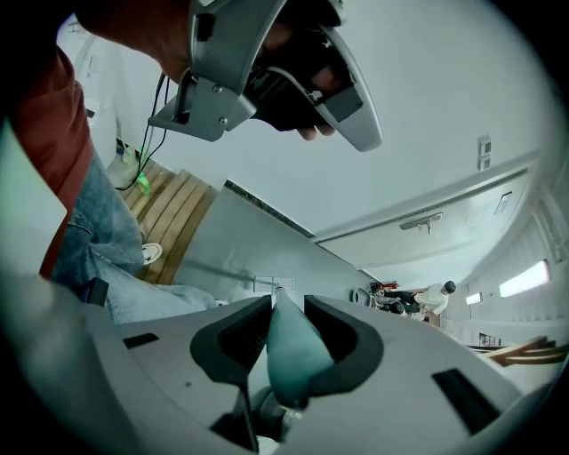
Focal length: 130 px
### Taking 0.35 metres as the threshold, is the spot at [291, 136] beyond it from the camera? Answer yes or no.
yes

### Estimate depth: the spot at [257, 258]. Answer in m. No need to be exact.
1.16 metres

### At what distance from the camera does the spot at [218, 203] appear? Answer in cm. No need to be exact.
105 centimetres

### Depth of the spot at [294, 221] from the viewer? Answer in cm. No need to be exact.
144 centimetres

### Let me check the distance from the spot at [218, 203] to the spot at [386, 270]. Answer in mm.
3135 millimetres

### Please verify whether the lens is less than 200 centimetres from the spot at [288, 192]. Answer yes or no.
yes

